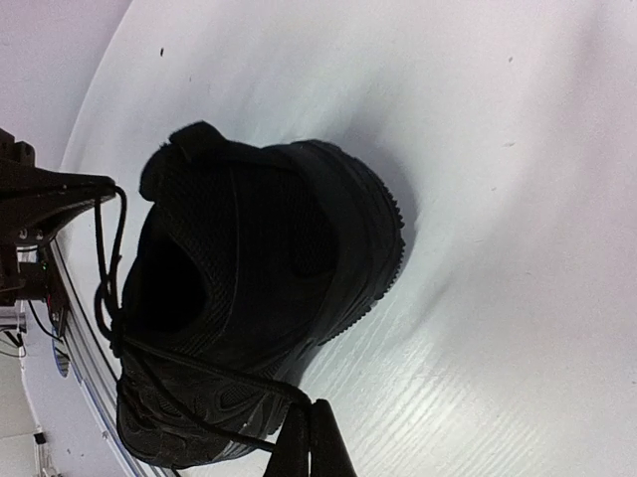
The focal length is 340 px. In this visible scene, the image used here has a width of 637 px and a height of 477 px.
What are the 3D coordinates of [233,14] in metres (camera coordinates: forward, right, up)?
(0.271, -0.073, 0.213)

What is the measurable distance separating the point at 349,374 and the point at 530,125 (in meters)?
0.164

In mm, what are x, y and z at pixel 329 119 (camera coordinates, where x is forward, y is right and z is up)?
(204, 12, 74)

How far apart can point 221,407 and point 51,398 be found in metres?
0.599

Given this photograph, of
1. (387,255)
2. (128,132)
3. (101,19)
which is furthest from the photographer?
(101,19)

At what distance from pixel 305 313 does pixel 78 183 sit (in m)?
0.140

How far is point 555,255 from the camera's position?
0.132 m

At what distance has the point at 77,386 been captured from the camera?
388mm

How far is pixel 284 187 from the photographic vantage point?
11.6 centimetres

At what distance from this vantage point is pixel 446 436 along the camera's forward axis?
0.149 meters

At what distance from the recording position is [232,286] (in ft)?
0.351

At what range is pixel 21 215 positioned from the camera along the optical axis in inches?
5.33

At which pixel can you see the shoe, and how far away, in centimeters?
(259, 288), 11.2 centimeters

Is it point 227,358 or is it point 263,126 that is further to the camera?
point 263,126

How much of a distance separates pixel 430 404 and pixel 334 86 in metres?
0.195

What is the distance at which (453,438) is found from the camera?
148 mm

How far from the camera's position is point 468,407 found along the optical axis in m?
0.146

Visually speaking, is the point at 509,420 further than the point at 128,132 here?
No
